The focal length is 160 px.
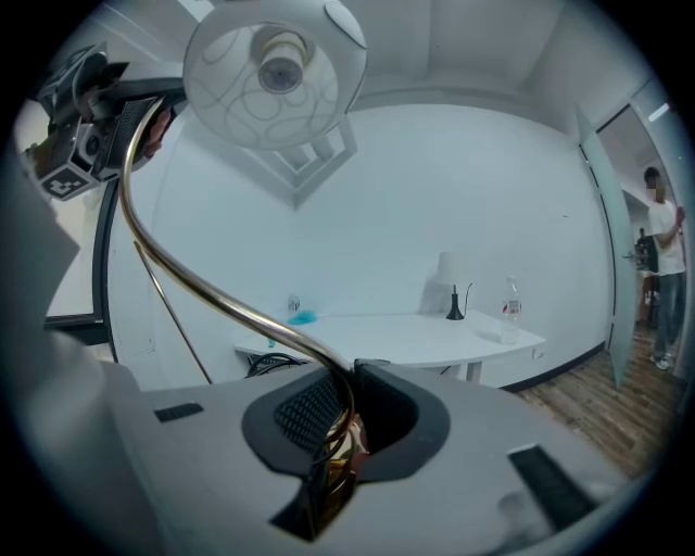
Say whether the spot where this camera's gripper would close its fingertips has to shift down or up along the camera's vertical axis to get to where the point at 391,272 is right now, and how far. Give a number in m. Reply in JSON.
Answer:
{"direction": "up", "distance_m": 0.085}

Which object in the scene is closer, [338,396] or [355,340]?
[338,396]

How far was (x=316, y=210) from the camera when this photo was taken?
114.8cm

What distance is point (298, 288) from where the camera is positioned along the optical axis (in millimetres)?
1156

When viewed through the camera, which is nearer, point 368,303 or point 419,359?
point 419,359

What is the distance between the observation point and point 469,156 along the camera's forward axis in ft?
2.87

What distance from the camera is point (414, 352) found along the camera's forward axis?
0.49m

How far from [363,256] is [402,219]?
35.3cm

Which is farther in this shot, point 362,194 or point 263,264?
point 362,194

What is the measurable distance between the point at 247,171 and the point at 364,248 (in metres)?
0.84

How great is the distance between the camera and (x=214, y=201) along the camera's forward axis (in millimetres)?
546

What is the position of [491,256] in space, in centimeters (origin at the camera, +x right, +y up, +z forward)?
(93.0, 13.2, 86.3)

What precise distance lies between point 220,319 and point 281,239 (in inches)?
24.97

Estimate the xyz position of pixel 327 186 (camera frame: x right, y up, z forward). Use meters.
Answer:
(-0.157, 0.680, 1.128)

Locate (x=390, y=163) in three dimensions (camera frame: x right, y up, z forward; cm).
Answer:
(30.0, 81.5, 101.7)

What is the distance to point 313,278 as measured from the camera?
1149 millimetres

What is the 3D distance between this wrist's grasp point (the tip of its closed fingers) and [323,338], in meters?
0.64

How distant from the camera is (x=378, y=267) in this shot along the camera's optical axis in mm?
1042

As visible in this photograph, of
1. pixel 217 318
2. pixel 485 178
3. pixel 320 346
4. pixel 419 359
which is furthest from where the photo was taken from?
pixel 485 178

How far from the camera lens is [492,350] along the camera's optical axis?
0.38 metres

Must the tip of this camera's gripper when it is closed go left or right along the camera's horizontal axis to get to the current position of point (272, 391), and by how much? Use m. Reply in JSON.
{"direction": "left", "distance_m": 0.026}

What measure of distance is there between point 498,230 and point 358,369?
130.5 centimetres

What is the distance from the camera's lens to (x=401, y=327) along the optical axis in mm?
758

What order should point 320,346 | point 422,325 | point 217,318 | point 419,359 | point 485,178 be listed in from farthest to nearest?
point 485,178 → point 422,325 → point 217,318 → point 419,359 → point 320,346

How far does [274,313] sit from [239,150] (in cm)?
92.7

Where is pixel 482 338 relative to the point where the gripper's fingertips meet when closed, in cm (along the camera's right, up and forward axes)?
(50.6, -17.5, 38.1)

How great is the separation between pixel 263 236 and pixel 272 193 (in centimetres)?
31.2
